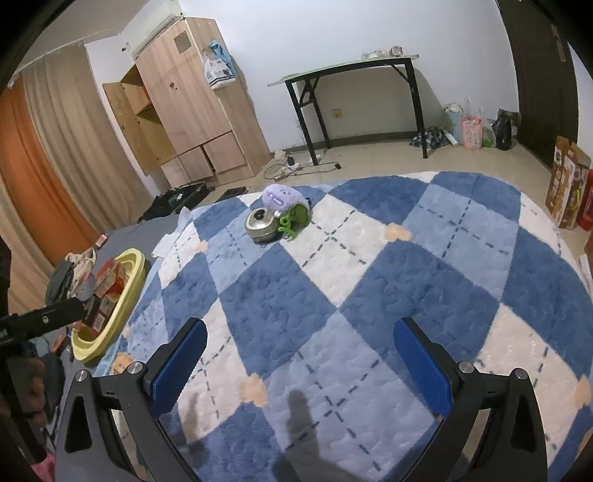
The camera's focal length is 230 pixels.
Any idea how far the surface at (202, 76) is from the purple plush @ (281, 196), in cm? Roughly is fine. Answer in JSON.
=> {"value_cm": 169}
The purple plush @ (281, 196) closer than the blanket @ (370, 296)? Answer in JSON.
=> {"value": false}
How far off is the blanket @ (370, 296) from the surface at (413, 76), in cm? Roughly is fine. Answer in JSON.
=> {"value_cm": 135}
